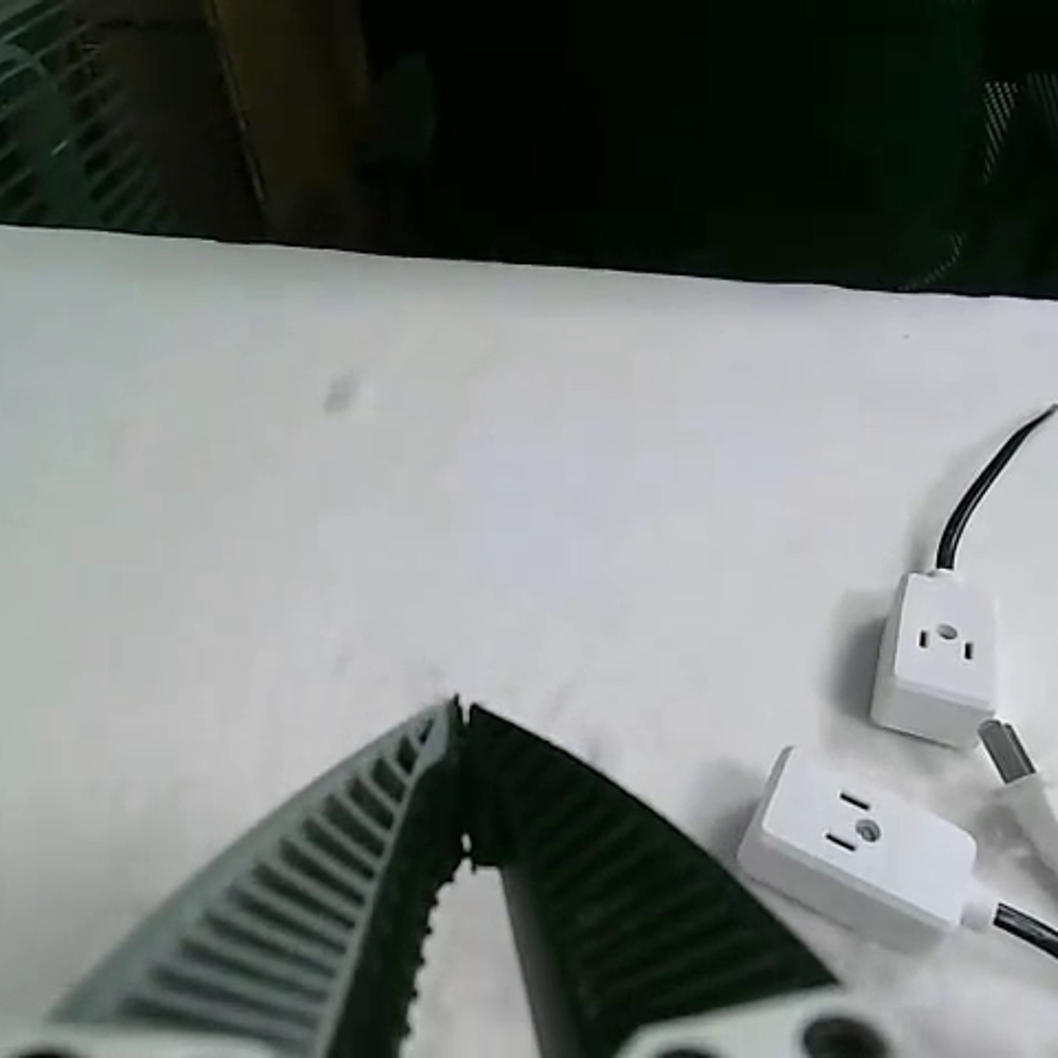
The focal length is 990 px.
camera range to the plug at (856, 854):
0.23 m
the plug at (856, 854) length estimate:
0.06 m
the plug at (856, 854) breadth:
0.03 m
